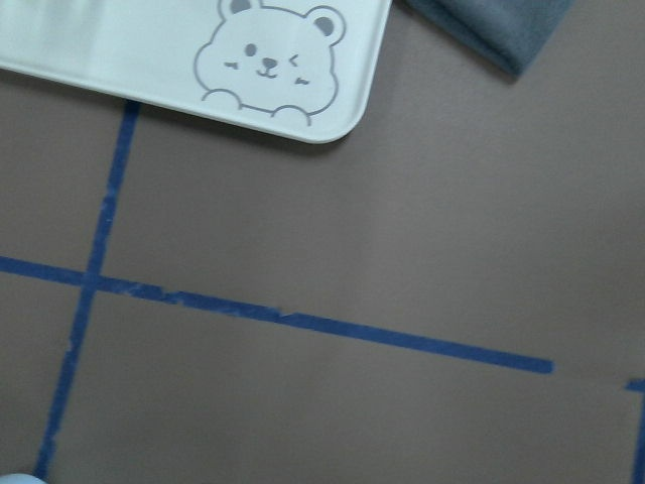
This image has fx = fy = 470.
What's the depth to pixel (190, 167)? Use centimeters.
Roughly 32.3 centimeters.
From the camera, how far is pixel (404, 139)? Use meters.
Somewhere near 0.333 meters.
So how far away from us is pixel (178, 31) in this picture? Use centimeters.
Looks like 33.1 centimeters.
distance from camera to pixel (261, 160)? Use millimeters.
It's 326 millimeters away.
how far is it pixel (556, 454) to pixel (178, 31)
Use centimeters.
Best guess: 39.4 centimeters.
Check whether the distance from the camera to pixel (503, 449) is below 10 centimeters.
no
